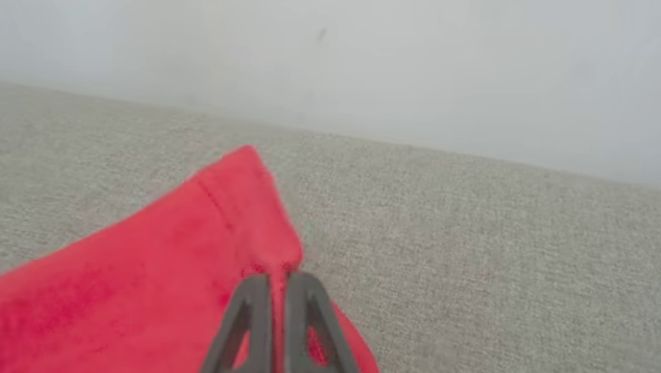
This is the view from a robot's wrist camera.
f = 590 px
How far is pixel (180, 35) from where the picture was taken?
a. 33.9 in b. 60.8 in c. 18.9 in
c.
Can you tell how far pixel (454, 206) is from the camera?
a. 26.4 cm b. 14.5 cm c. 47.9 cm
a.
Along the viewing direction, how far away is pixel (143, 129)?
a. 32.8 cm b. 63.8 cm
a.
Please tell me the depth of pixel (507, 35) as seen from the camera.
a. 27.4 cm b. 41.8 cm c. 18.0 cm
b.
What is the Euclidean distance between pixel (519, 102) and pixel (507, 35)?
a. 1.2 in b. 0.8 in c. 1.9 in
c.
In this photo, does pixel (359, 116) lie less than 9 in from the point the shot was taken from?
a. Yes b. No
b.
